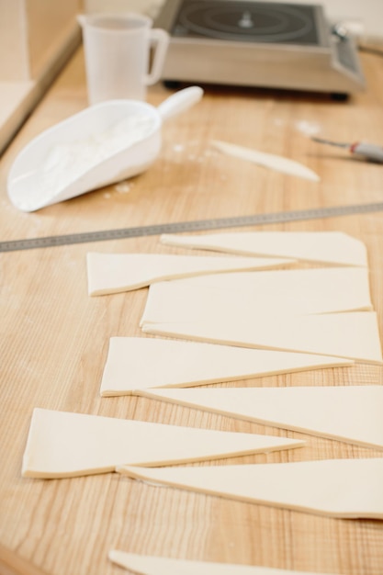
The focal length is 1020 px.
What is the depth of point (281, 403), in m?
0.99
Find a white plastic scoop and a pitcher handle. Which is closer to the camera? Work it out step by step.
White plastic scoop: pixel (92, 149), depth: about 129.3 cm
Pitcher handle: pixel (158, 54), depth: about 147.2 cm
Compare the depths: 129.3 < 147.2
Closer to the camera: white plastic scoop
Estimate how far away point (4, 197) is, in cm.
124.3
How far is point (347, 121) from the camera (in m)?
1.50
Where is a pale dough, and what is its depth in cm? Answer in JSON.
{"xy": [124, 444], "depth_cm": 94.6}
